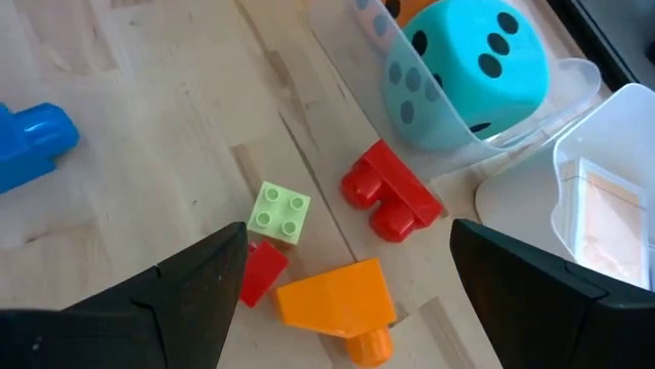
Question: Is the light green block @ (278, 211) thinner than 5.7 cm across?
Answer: Yep

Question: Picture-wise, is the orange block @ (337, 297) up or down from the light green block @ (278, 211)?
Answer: Down

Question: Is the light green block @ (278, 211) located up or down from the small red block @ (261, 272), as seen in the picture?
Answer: Up

